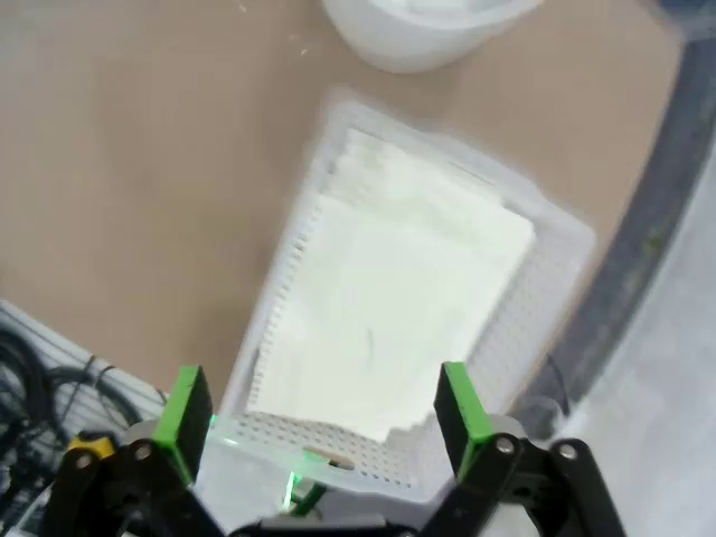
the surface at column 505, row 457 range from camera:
9cm
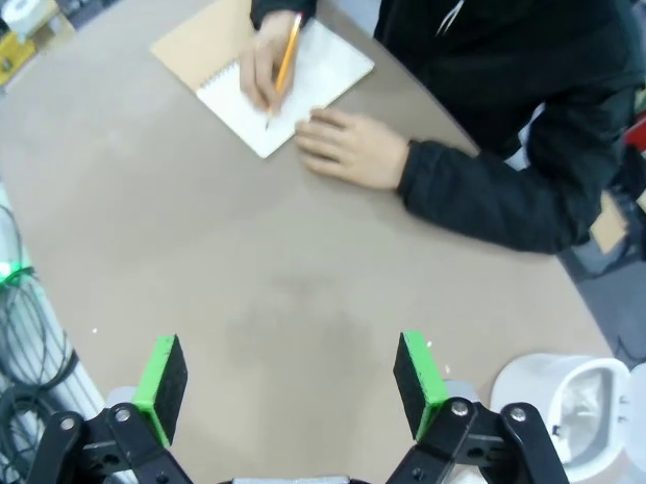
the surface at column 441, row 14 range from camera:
43cm
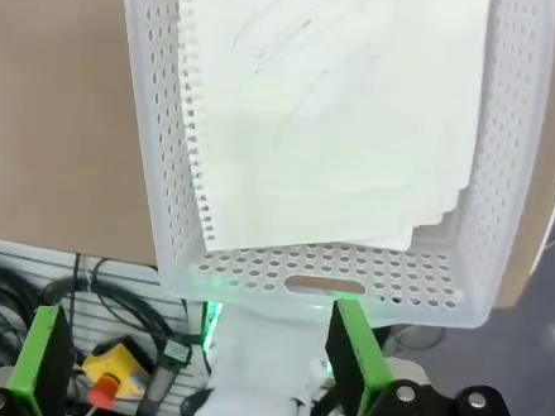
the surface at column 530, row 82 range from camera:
21cm
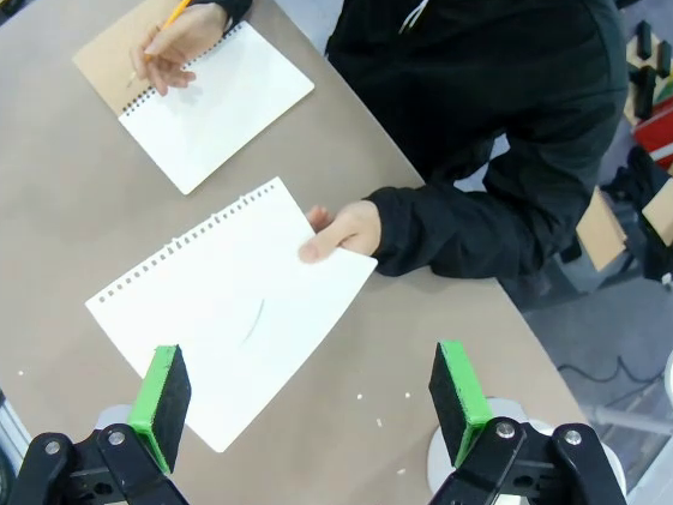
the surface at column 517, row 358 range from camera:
51cm
